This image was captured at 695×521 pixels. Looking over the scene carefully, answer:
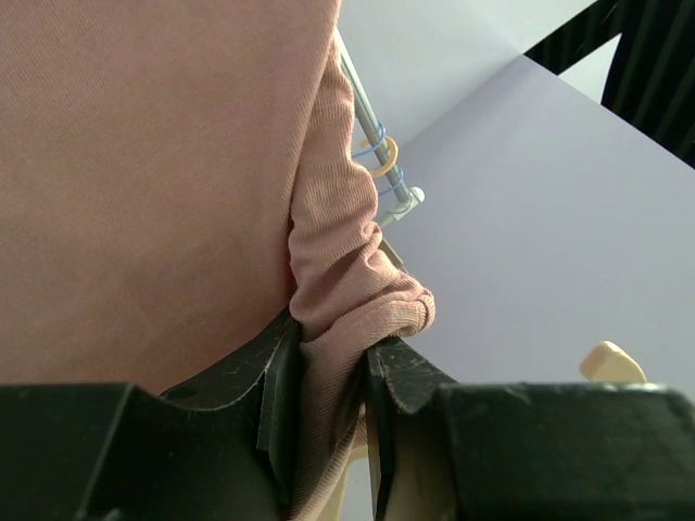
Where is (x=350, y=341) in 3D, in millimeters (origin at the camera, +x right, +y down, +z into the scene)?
(0, 19, 106)

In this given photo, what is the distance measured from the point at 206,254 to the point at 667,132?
9.233 feet

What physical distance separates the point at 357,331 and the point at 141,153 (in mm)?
79

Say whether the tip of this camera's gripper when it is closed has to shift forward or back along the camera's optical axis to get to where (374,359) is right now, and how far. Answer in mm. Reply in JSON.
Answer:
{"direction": "back", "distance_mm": 55}

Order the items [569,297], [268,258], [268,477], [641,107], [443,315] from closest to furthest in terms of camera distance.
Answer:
1. [268,477]
2. [268,258]
3. [569,297]
4. [443,315]
5. [641,107]

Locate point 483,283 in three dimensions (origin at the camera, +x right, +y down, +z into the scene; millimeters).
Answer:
(251, 33, 800)

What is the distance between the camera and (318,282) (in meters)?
0.118

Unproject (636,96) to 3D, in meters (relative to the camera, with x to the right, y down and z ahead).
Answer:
(1.569, -0.935, 2.302)

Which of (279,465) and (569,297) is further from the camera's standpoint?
(569,297)

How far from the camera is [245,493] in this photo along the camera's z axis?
0.224ft

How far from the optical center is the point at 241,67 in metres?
0.112

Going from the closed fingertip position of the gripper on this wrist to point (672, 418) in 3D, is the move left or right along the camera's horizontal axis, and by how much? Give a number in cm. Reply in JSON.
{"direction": "right", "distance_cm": 3.0}

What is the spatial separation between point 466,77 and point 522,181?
0.849ft

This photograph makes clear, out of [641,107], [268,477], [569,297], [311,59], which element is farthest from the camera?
[641,107]

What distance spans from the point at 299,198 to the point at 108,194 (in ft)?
0.187

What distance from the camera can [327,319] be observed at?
115mm

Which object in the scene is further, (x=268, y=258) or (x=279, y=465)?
(x=268, y=258)

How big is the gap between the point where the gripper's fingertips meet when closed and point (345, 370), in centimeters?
4.3

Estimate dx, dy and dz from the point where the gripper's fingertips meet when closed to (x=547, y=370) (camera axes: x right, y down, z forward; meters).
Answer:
(0.339, 0.160, 0.564)

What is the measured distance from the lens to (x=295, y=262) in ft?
0.398

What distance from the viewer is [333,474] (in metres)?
0.117

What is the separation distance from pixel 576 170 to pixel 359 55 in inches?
17.90

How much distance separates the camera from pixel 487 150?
881 mm

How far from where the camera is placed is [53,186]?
0.394 ft

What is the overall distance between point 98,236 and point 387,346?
9.3 centimetres

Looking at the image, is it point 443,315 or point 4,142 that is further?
point 443,315

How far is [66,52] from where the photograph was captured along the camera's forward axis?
4.35 inches
